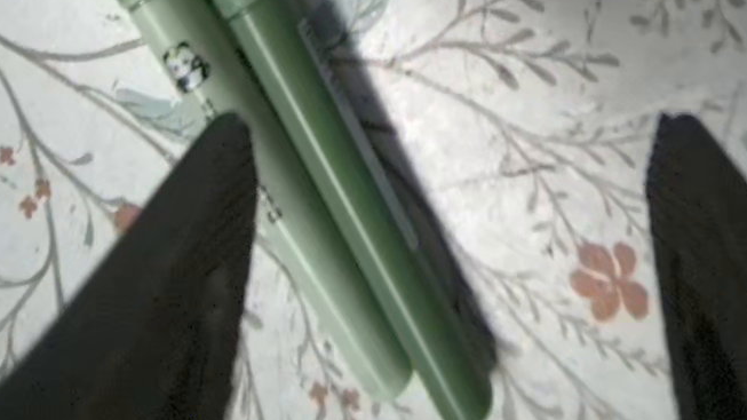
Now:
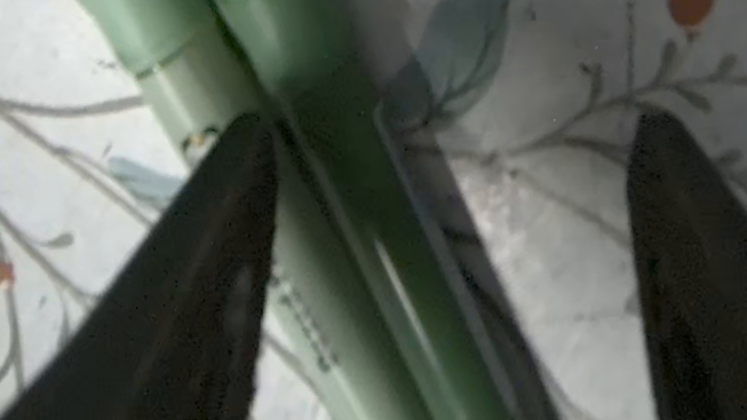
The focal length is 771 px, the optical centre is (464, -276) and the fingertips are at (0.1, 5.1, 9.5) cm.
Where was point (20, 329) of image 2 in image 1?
[56, 233]
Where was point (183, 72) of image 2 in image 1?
[162, 4]
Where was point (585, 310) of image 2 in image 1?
[469, 176]
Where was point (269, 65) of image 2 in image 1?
out of view
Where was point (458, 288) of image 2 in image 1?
[374, 168]
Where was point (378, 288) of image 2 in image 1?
[311, 164]
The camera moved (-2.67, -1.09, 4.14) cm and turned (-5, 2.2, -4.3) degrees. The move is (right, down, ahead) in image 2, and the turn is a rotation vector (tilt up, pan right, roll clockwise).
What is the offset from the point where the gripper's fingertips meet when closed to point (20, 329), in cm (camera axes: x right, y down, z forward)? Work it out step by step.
In image 1: (56, 233)
Lens distortion: small
Without the rotation = (56, 233) rotated by (5, -2.2, 4.3) degrees = (5, 120)
Disparity in y = 120 - 329 = -209 px
Pixels from centre = 120 - (-276) = 396 px
Depth = (focal length * move down - pixels from centre * move ahead) / disparity = (771 * (-1.09) - 396 * 4.14) / (-209) = (-840.39 - 1639.44) / (-209) = -2479.83 / (-209) = 11.9 cm
Right of the camera ≈ -6.9 cm
Down from the camera ≈ 8.7 cm
From the fingertips = (right, down, depth) - fingertips = (-6.9, 8.7, 11.9) - (0.1, 5.1, 9.5) = (-7.0, 3.6, 2.4) cm
Between the fingers? no
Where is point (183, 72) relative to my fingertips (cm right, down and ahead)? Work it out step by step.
In image 1: (162, 4)
Lens distortion: small
Without the rotation = (162, 4) rotated by (5, -2.2, 4.3) degrees = (118, -90)
Disparity in y = -90 - 72 = -162 px
Pixels from centre = -90 - (-276) = 186 px
Depth = (focal length * move down - pixels from centre * move ahead) / disparity = (771 * (-1.09) - 186 * 4.14) / (-162) = (-840.39 - 770.04) / (-162) = -1610.43 / (-162) = 9.9 cm
Right of the camera ≈ -3.6 cm
Down from the camera ≈ 4.2 cm
From the fingertips = (right, down, depth) - fingertips = (-3.6, 4.2, 9.9) - (0.1, 5.1, 9.5) = (-3.7, -0.9, 0.4) cm
Between the fingers? maybe
